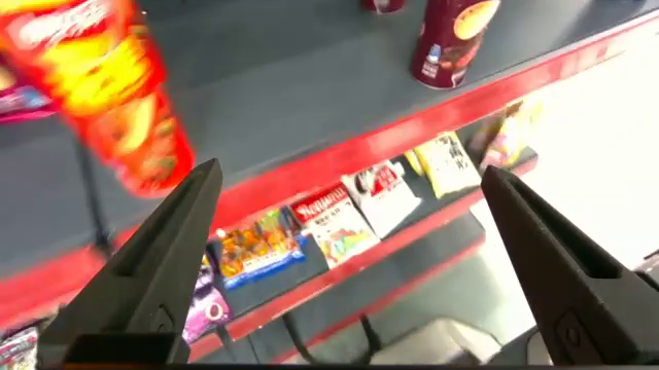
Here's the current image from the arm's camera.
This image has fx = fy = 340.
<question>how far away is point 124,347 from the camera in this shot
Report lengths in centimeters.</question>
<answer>6.2 cm</answer>
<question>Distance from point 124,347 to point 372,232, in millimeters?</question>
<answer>689 mm</answer>
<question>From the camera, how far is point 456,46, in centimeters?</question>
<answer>34.9 cm</answer>
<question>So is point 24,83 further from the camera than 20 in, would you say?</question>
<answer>no</answer>
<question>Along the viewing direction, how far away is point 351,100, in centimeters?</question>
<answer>37.4 cm</answer>
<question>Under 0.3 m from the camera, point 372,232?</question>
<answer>no</answer>
